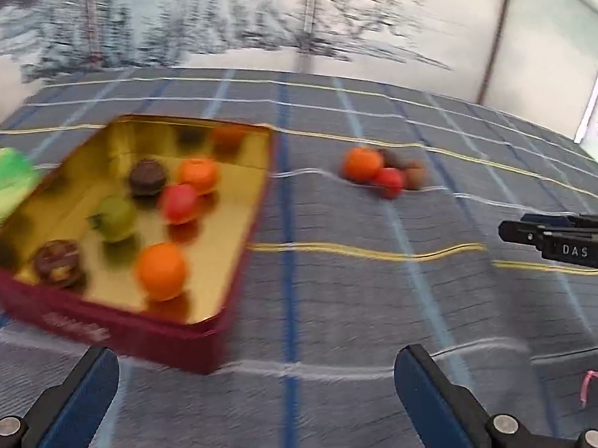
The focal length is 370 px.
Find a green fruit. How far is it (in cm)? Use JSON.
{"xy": [115, 216], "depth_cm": 26.3}
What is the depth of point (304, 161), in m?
0.397
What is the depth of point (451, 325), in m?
0.240
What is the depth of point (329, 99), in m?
0.571
